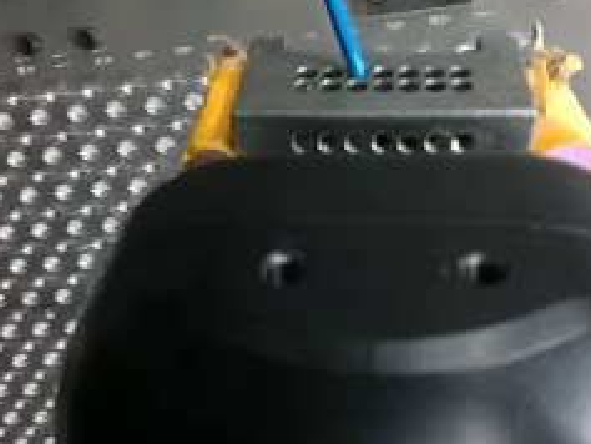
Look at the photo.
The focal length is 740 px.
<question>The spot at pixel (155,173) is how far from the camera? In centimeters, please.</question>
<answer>38.1 centimeters</answer>
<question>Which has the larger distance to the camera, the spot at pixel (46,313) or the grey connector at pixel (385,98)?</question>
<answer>the spot at pixel (46,313)</answer>
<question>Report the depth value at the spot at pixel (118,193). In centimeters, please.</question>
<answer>38.9 centimeters</answer>
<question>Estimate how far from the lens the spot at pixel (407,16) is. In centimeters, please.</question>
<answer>32.7 centimeters</answer>
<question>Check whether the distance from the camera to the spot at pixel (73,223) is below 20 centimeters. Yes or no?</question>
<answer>no</answer>
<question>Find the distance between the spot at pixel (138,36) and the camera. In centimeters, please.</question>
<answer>35.8 centimeters</answer>
